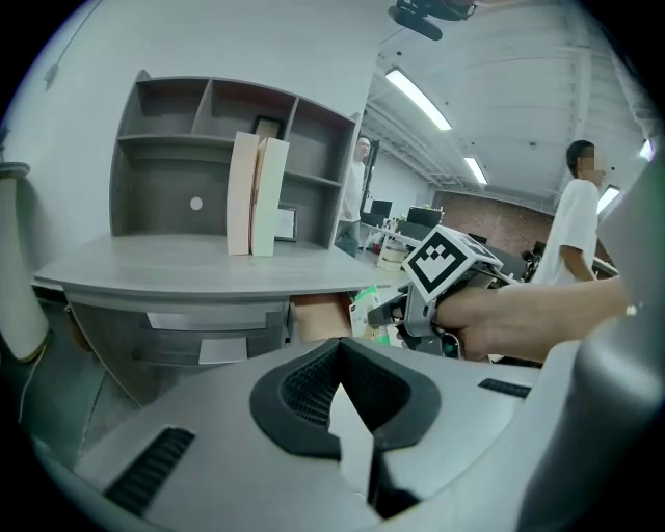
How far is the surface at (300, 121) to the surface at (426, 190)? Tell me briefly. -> Just about 491.3 centimetres.
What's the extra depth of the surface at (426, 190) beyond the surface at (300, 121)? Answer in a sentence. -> The surface at (426, 190) sits 357.3 centimetres further back.
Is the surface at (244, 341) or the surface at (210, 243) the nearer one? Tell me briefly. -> The surface at (210, 243), by the look of it.
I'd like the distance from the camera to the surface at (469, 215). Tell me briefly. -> Maybe 355.2 centimetres.
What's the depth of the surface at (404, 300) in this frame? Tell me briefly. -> Somewhere near 18.8 centimetres.
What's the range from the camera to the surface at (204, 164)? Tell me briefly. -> 43.3 centimetres from the camera.
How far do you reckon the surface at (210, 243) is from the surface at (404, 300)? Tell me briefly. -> Around 57.2 centimetres.
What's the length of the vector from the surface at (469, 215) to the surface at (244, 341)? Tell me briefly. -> Around 545.9 centimetres, point to point.
